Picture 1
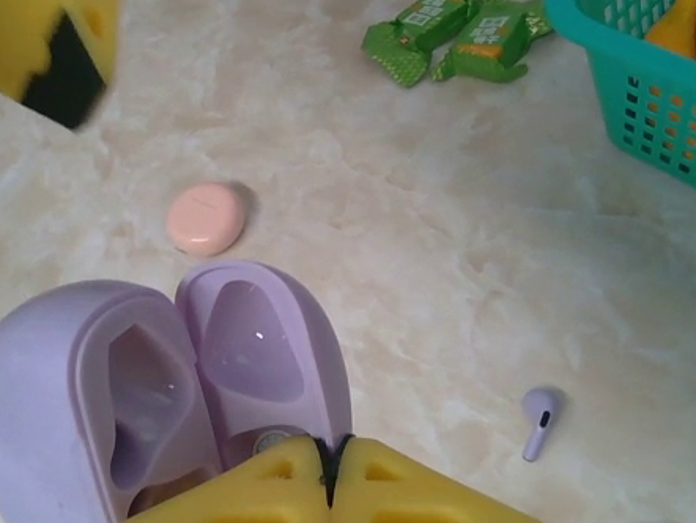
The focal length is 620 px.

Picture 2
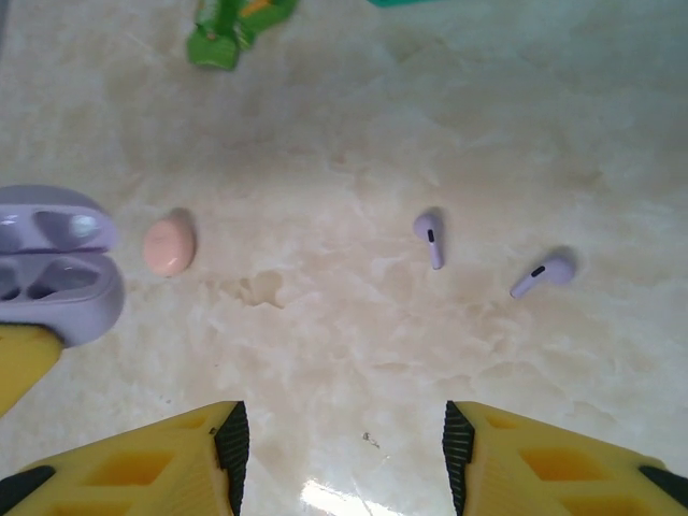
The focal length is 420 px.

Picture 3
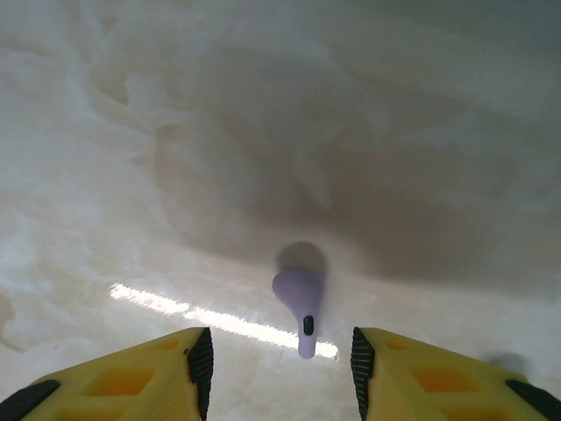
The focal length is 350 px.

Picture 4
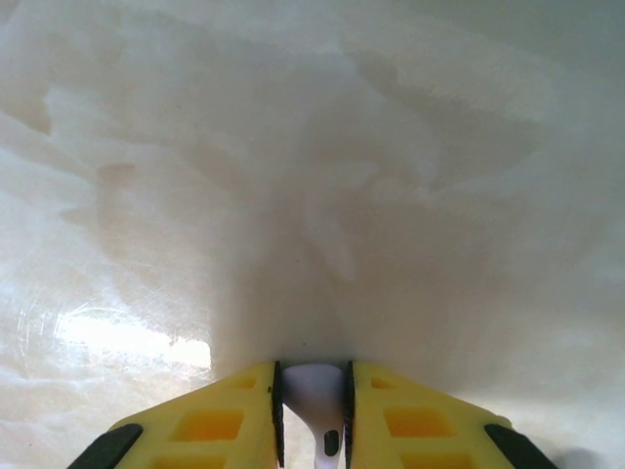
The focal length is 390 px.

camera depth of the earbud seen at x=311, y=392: 86 mm
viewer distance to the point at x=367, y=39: 71 mm
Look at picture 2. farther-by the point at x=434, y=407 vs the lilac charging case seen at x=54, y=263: 112 mm
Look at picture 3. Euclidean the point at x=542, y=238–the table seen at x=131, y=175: 128 mm
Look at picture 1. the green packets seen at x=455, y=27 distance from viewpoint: 420 mm
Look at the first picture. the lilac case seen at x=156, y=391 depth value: 86 mm
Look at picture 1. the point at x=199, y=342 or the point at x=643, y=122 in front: The point at x=199, y=342
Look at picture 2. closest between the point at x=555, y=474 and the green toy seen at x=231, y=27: The point at x=555, y=474
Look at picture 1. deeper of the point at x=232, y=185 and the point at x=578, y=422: The point at x=232, y=185
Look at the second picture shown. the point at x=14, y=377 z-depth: 123 mm
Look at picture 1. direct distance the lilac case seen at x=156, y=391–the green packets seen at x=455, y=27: 392 mm
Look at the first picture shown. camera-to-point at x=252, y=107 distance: 437 mm
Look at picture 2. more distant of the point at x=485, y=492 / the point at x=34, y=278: The point at x=34, y=278
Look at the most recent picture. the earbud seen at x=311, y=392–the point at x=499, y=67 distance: 77 mm
